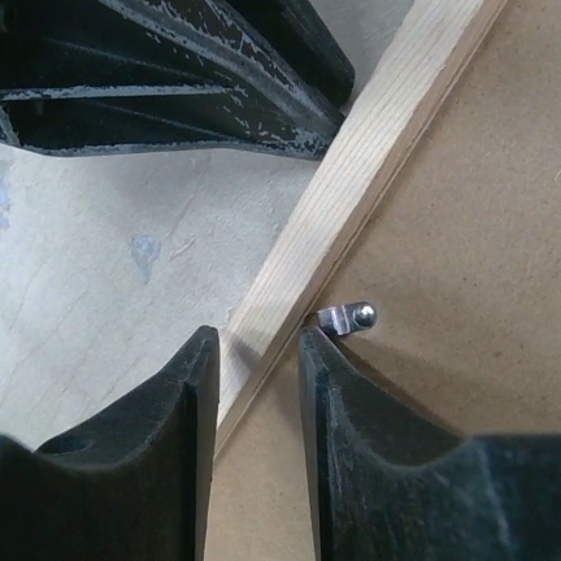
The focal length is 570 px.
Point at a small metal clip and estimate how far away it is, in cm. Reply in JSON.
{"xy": [344, 320], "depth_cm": 14.8}
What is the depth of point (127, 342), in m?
0.217
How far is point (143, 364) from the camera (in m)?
0.213
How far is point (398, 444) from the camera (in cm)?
7.4
